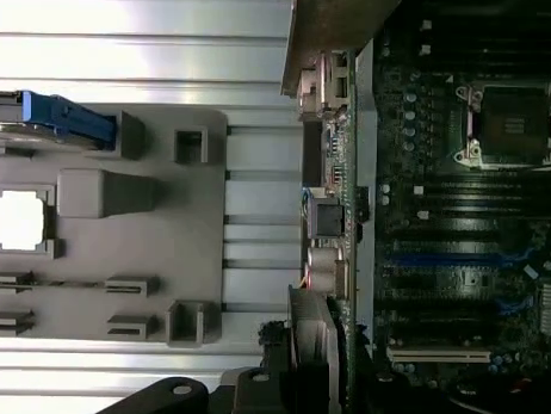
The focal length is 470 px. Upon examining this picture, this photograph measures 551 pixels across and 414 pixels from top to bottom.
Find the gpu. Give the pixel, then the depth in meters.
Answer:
[317,372], 0.116 meters

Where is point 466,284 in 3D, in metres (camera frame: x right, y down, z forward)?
(0.165, 0.067, 0.401)

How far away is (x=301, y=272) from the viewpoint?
0.414m

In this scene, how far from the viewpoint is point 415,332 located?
401 mm

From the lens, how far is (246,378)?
0.108 m

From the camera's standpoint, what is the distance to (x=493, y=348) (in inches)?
15.78

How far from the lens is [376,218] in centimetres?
40.0

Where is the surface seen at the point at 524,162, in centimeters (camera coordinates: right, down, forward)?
(21.3, -3.8, 39.5)

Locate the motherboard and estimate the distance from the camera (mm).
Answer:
(503, 214), 397 mm

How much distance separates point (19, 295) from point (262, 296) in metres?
0.215

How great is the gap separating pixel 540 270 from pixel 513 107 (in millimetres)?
142

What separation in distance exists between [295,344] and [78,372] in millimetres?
374

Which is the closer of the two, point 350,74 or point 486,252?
point 350,74

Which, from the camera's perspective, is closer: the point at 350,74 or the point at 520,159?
the point at 350,74

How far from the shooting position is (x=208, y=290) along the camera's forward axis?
0.419 meters

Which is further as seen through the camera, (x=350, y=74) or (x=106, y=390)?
(x=106, y=390)

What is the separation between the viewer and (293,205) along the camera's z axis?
1.368ft

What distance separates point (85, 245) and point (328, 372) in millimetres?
352

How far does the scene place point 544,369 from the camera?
1.324 ft
